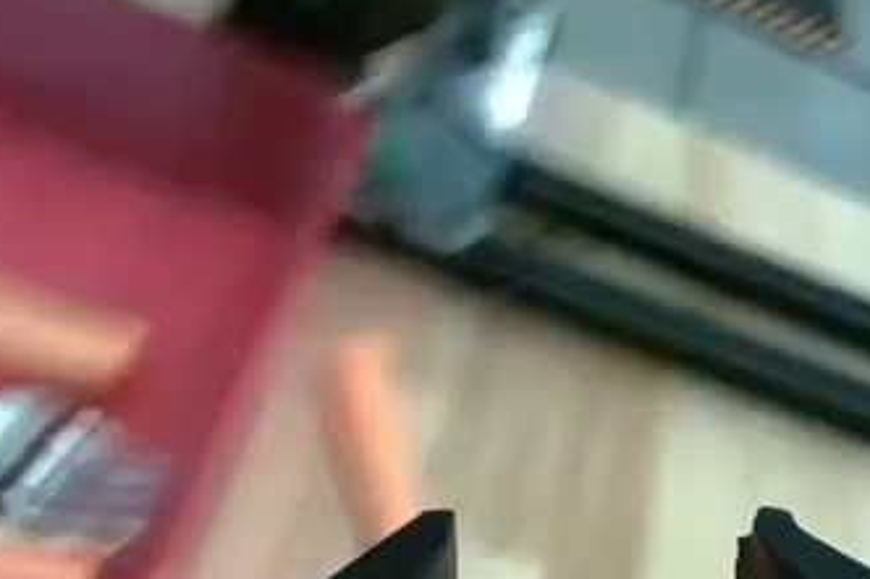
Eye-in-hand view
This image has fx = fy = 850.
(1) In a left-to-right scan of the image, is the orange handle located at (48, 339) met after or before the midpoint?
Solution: Before.
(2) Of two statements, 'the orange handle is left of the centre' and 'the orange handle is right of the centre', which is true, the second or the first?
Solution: The first.
